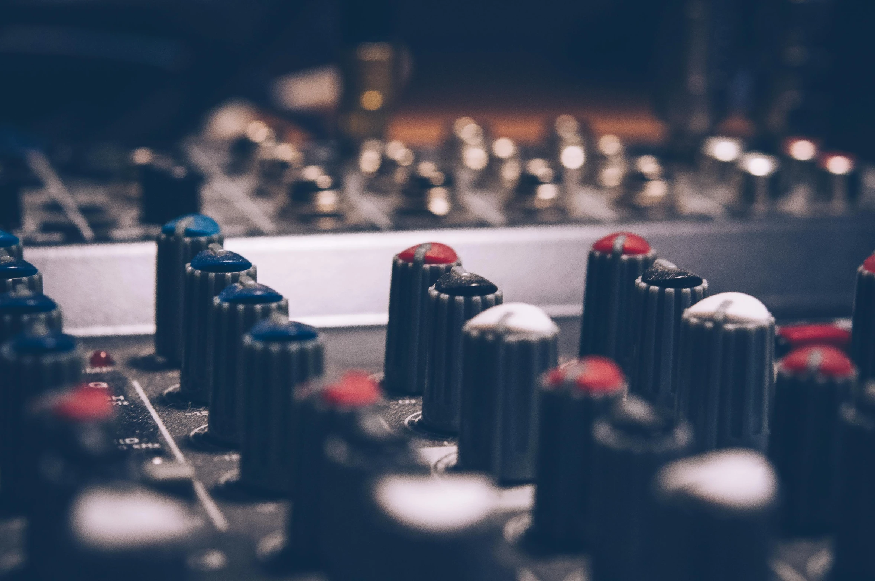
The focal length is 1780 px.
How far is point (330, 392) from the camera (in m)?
0.168
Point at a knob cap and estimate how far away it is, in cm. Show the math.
Position in the image: (311, 456)
Edges: (293, 559), (347, 372)
Apparent size = √((347 - 293)² + (559 - 372)²) = 195 px
Real size ≈ 1.8 cm
Depth = focal length × real size / apparent size = 1780 × 1.8 / 195 = 16.4 cm
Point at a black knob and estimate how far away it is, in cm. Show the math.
Position in the image: (570, 448)
Edges: (552, 548), (587, 357)
Apparent size = √((587 - 552)² + (548 - 357)²) = 194 px
Real size ≈ 1.9 cm
Depth = focal length × real size / apparent size = 1780 × 1.9 / 194 = 17.4 cm
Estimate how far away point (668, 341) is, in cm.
20.8
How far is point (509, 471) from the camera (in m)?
0.188
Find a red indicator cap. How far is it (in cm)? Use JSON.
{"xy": [590, 375], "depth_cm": 17.4}
